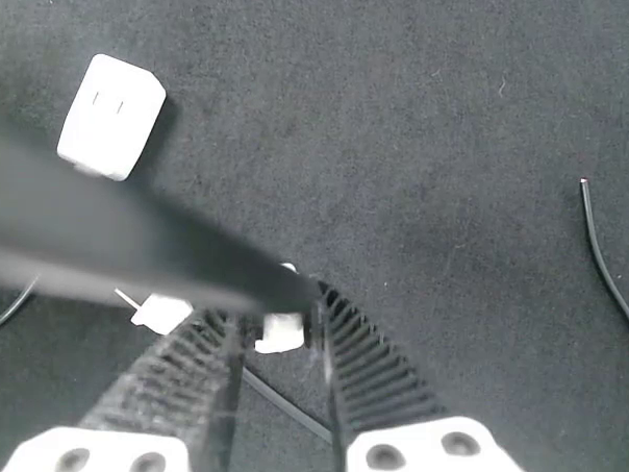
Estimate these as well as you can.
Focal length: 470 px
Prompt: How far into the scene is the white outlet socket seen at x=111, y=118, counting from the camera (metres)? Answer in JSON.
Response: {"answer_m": 0.220}

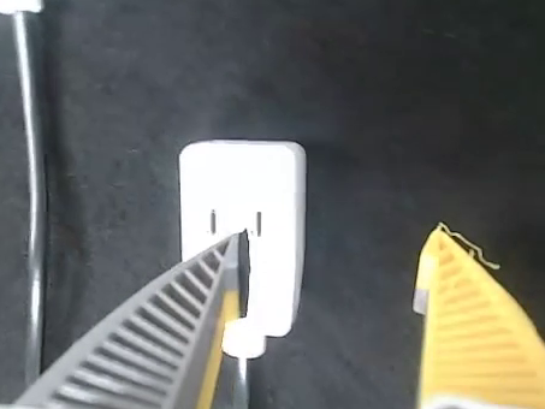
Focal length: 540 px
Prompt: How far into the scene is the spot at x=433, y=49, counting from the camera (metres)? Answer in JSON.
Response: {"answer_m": 0.140}

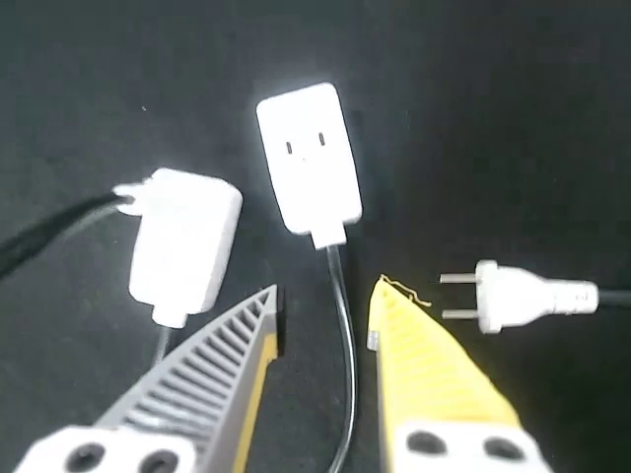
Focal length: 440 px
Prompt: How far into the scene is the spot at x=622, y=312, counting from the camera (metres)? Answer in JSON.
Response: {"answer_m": 0.180}

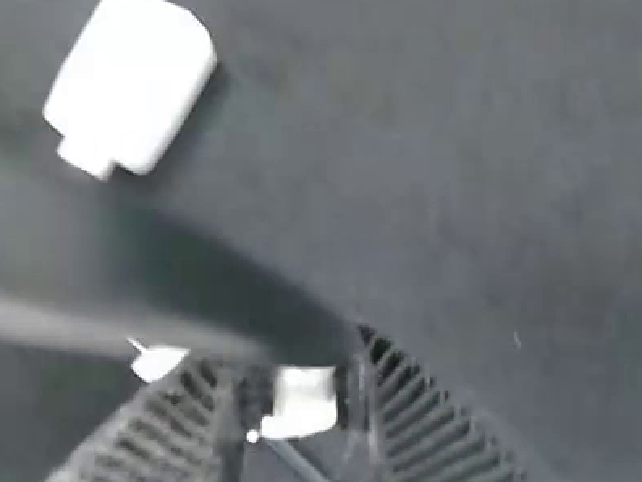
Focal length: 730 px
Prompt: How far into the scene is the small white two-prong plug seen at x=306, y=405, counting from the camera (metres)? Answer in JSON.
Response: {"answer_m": 0.125}

